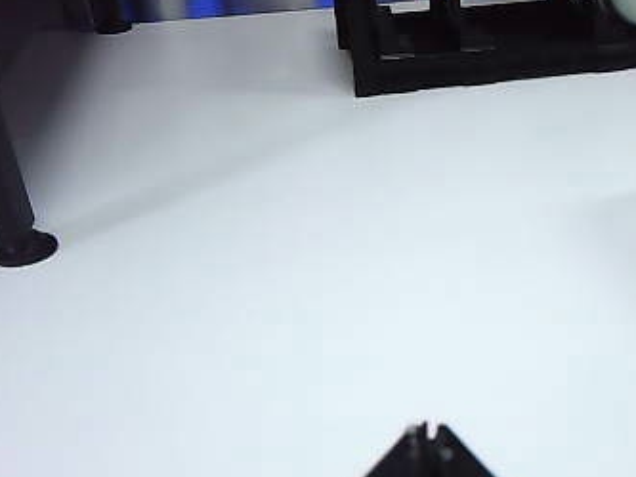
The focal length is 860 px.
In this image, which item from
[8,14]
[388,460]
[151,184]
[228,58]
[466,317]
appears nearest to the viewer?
[388,460]

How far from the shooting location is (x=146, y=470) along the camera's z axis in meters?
0.29

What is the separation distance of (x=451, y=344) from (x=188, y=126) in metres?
0.27

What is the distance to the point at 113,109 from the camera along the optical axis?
1.880 ft

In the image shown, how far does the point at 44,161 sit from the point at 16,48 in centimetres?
9.2

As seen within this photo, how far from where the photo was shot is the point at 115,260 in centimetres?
40.7

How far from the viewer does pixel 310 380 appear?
1.042 feet

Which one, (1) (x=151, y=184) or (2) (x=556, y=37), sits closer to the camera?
(1) (x=151, y=184)

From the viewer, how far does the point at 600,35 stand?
561 millimetres

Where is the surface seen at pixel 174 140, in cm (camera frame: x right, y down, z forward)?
(-8.2, -5.7, 52.2)

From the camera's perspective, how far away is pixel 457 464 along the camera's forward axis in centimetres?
11.0

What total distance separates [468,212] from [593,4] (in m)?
0.23

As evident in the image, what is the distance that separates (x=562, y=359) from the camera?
0.31 m

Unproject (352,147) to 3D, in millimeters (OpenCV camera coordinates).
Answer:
(20, -51, 493)

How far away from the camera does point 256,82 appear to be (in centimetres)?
59.6

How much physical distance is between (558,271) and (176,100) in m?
0.31

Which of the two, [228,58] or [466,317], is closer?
[466,317]

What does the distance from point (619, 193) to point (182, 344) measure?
0.22 m

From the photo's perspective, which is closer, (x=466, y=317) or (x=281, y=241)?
(x=466, y=317)

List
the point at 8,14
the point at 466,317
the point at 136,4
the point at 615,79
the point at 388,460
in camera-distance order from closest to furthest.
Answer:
the point at 388,460
the point at 466,317
the point at 8,14
the point at 615,79
the point at 136,4

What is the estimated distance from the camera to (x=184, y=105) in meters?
0.57

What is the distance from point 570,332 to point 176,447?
0.15 metres

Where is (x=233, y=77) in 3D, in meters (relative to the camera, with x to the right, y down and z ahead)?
(-0.056, -0.110, 0.611)
